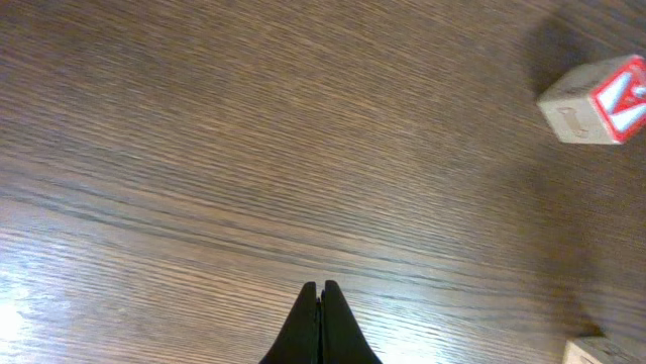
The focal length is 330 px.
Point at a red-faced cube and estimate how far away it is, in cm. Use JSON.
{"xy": [593, 104], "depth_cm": 14.9}
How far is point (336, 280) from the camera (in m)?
0.17
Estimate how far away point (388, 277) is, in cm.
17.8
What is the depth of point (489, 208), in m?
0.18
